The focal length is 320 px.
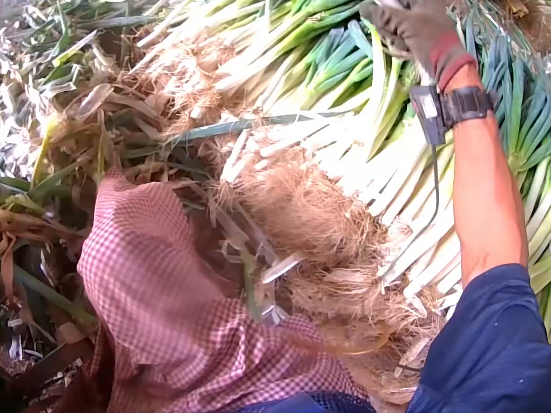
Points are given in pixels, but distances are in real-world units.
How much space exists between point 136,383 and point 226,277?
429mm

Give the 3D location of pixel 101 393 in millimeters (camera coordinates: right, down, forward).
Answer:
(-293, 319, 414)

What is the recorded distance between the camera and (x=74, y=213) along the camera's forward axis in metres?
0.606

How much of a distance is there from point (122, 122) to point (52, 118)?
20.1 centimetres

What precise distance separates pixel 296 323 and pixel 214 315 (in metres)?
0.226

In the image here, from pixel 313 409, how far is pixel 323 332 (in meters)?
0.475

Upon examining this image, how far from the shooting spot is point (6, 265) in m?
0.369

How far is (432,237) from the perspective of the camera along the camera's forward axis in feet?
1.811

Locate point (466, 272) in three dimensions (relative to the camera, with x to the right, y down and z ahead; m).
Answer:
(0.209, 0.064, 0.294)

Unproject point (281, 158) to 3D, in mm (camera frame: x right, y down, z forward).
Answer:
(15, -107, 699)

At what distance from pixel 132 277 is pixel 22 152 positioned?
512mm

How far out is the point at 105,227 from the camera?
1.125 ft

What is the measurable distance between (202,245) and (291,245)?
25.6 centimetres

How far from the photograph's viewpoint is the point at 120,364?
37.5 cm

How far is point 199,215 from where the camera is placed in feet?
2.674

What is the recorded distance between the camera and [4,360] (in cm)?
56.1

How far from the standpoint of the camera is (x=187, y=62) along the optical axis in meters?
0.761

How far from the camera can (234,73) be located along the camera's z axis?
764 mm
